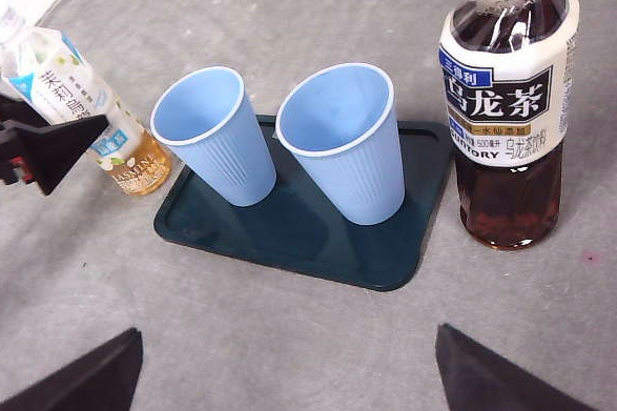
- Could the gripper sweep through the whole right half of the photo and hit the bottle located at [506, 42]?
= yes
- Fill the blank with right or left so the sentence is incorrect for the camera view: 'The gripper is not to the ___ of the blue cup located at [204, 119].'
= right
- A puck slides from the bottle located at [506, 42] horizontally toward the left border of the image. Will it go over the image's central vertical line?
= yes
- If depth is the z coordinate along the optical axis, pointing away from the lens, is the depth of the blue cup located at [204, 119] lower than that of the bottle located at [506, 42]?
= no
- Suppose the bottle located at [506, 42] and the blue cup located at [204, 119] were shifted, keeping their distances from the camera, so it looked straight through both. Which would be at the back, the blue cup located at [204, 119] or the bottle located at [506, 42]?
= the blue cup
